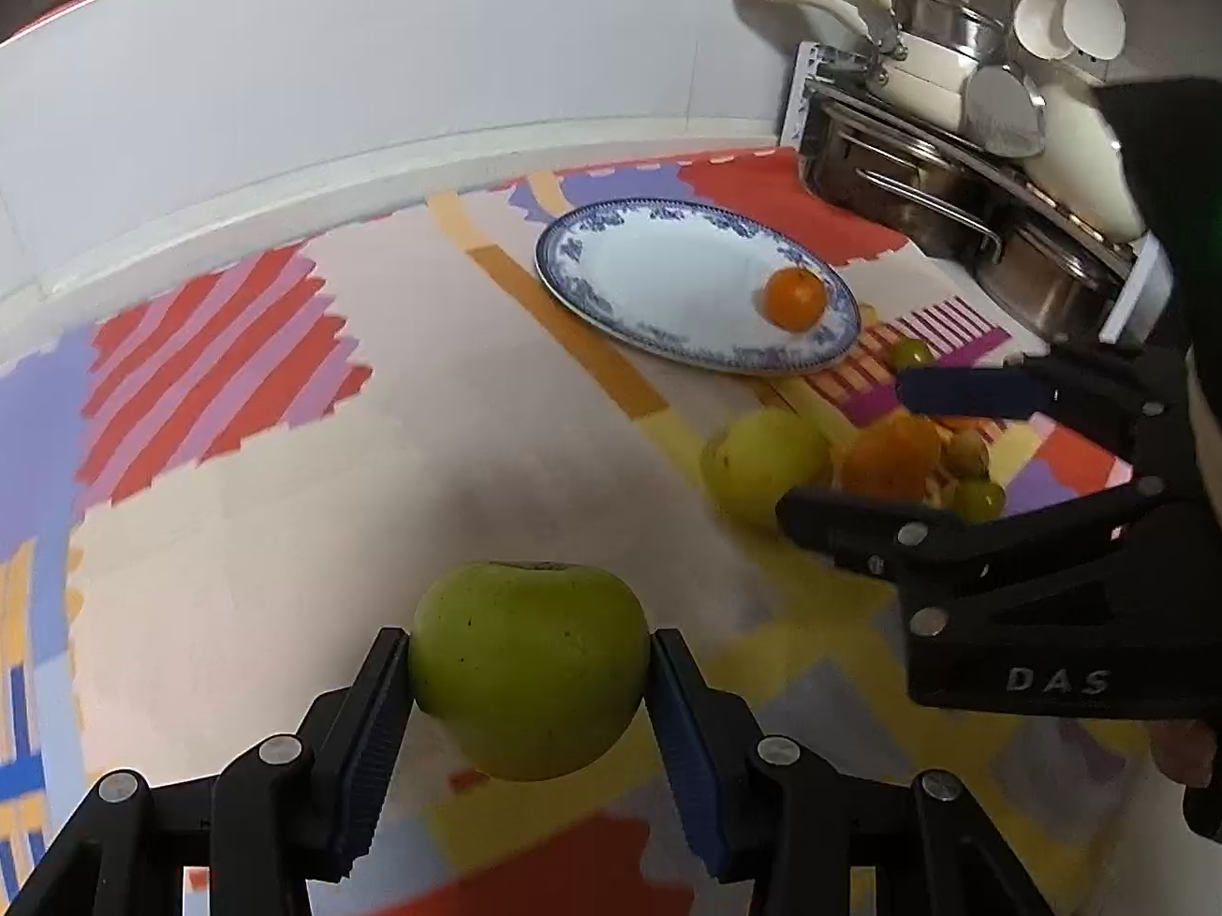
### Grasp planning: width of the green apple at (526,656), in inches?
Close to 1.7 in.

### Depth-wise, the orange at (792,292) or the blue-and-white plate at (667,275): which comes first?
The orange sits closer.

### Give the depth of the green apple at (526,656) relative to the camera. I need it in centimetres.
Roughly 9.1 cm from the viewpoint.

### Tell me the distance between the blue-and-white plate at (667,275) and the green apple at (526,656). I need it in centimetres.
They're about 32.9 cm apart.

